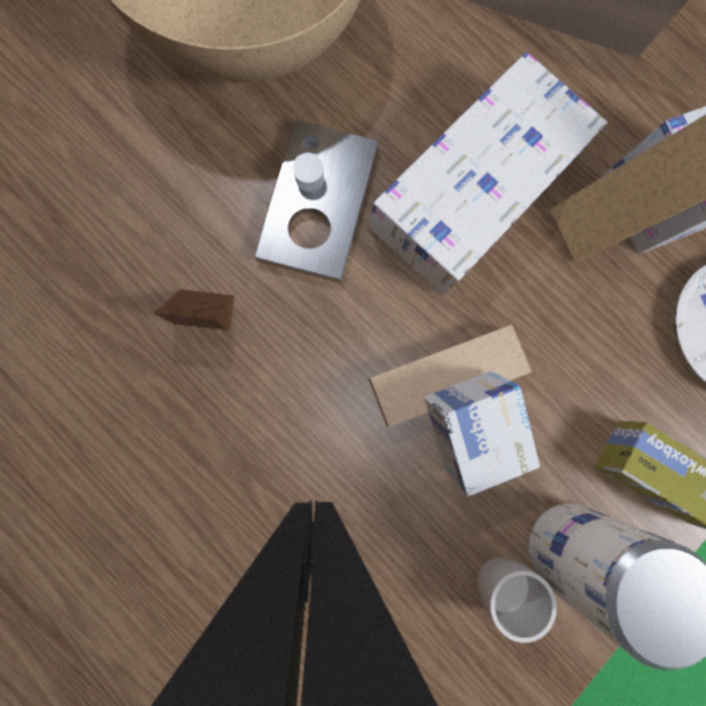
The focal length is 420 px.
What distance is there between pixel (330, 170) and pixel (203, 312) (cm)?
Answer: 17.1
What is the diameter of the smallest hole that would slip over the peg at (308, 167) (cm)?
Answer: 2.7
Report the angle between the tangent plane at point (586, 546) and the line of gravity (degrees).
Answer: 0
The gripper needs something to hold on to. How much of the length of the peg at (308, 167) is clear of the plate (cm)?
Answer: 1.6
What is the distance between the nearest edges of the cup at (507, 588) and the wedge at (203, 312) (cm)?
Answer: 29.1
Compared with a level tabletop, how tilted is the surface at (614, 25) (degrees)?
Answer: 90
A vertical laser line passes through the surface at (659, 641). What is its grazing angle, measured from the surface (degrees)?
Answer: 90
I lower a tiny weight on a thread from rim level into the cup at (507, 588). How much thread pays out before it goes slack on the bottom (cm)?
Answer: 3.4
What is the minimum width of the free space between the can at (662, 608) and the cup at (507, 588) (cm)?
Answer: 0.4
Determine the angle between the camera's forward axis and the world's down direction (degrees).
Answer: 8
